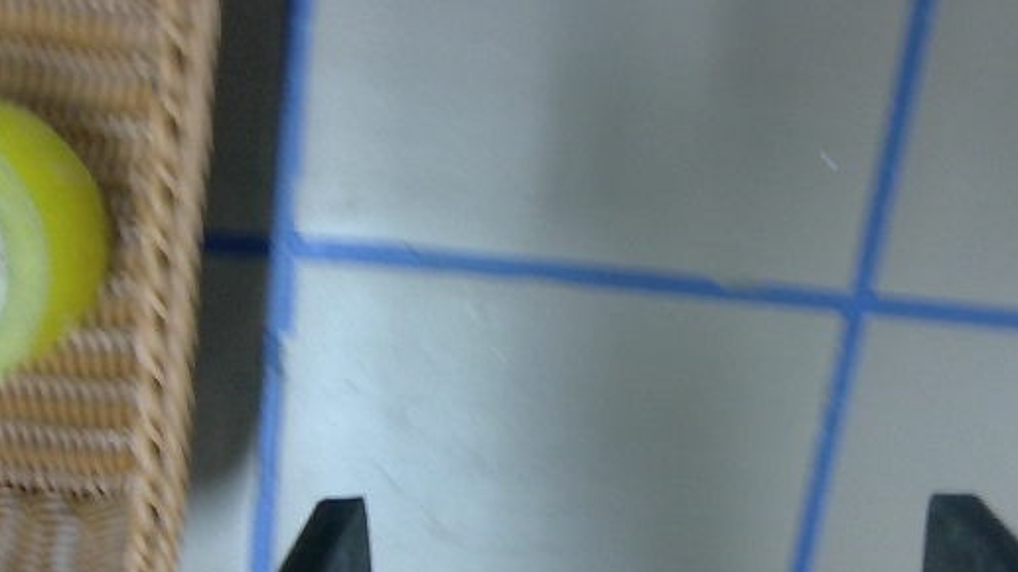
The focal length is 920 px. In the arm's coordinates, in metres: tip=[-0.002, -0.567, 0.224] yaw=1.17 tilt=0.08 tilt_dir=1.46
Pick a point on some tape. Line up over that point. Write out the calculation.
Tape: at (34, 192)
Where the gripper would land: (578, 289)
Gap right in the image: about -0.191 m
Gap up in the image: about 0.047 m
Image right, in the arm's axes = (cos(yaw), sin(yaw)) = (cos(1.17), sin(1.17)) = (0.390, 0.921)
Image up, in the arm's axes = (-sin(yaw), cos(yaw)) = (-0.921, 0.390)
Move = gap right * image right + gap up * image up = -0.191 * (0.390, 0.921) + 0.047 * (-0.921, 0.390) = (-0.118, -0.158) m
Target = tip + move = (-0.002, -0.567) + (-0.118, -0.158) = (-0.120, -0.725) m
Length of the move = sqrt((-0.118)^2 + (-0.158)^2) = 0.197 m
Lined up already (within 0.02 m)? 0.197 >= 0.02, so no
